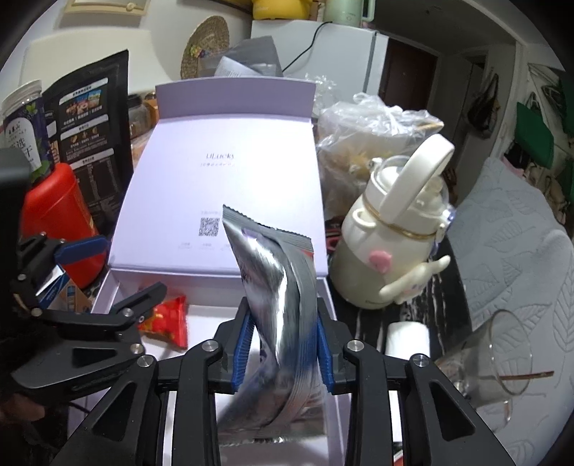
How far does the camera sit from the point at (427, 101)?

Depth: 90.8in.

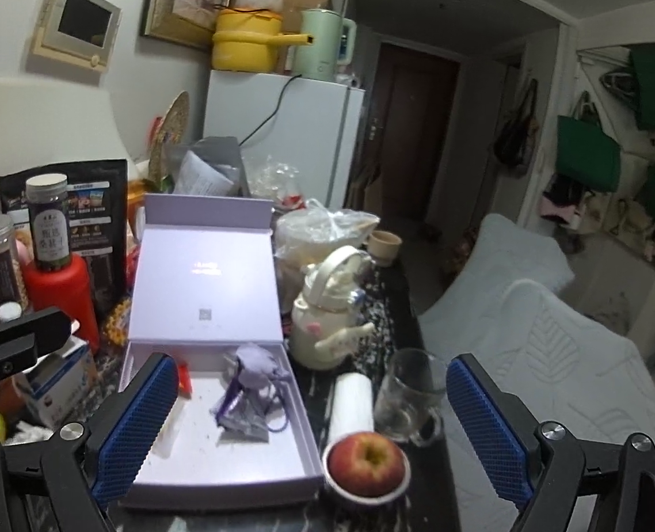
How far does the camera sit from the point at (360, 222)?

Depth: 24.3in.

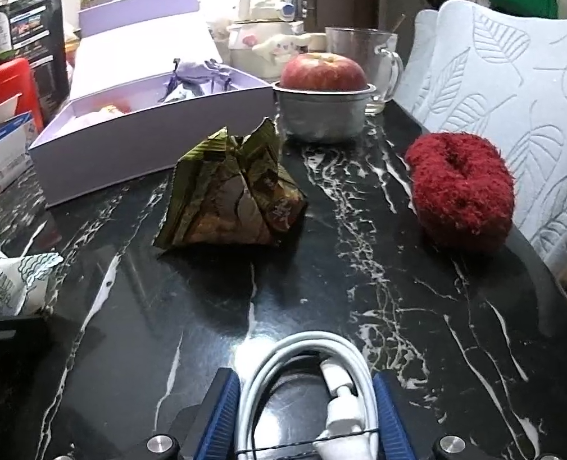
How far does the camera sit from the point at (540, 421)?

Depth: 3.8in.

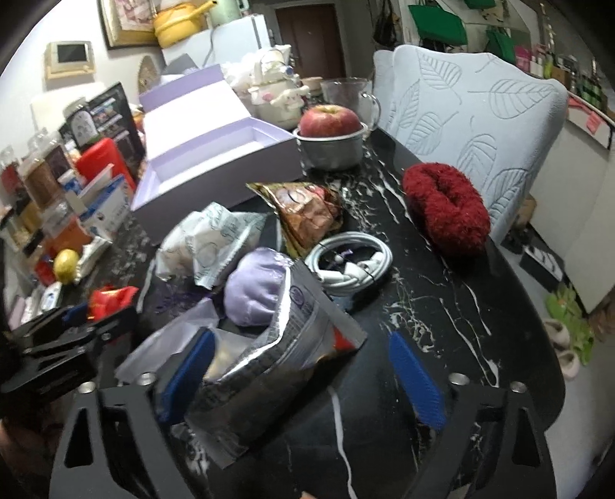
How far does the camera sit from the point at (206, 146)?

Depth: 15.7in.

